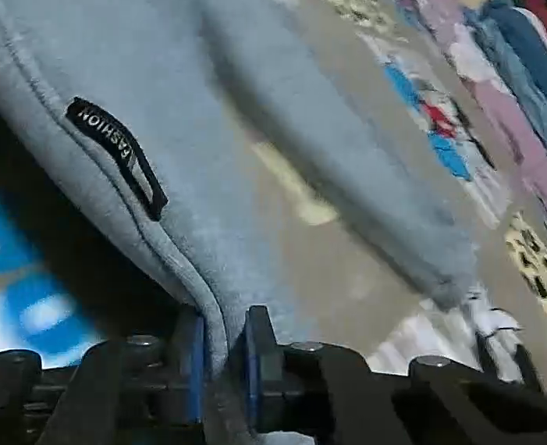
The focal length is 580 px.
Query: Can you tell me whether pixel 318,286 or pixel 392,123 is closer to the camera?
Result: pixel 318,286
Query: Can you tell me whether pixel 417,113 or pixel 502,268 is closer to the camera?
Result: pixel 502,268
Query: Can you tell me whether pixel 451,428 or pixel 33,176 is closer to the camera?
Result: pixel 451,428
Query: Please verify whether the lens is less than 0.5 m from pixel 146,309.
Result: Yes.
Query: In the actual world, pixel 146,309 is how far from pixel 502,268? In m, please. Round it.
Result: 0.48
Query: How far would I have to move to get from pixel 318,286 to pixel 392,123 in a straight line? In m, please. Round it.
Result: 0.32
